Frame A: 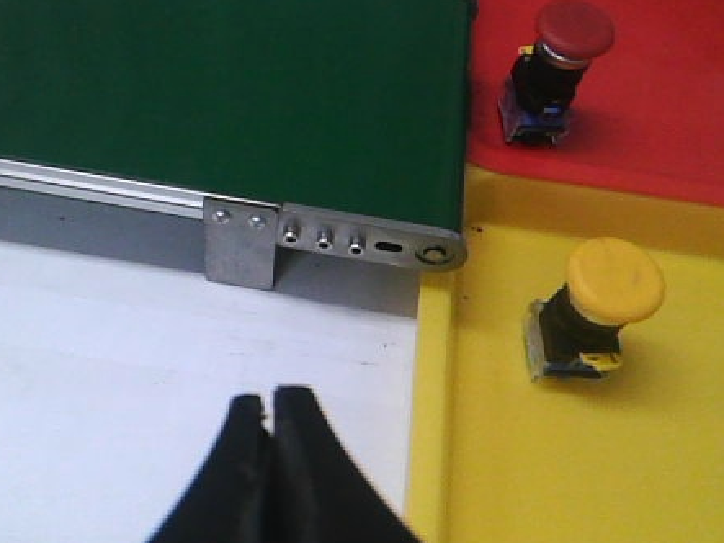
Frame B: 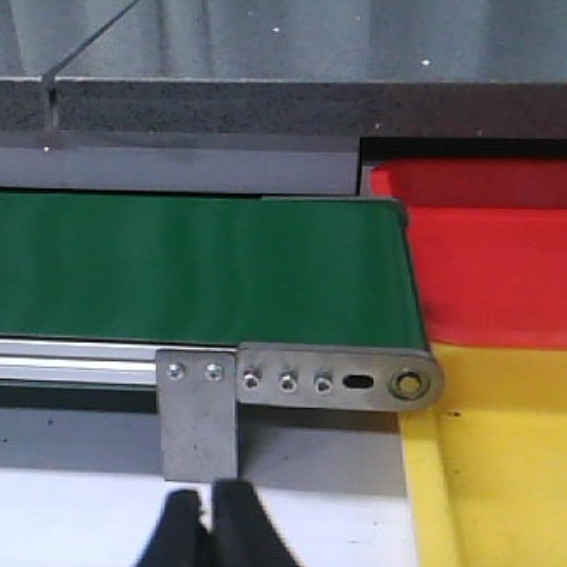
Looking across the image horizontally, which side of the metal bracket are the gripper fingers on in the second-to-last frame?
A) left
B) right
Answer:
B) right
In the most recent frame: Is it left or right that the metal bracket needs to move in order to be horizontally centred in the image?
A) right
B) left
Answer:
A) right
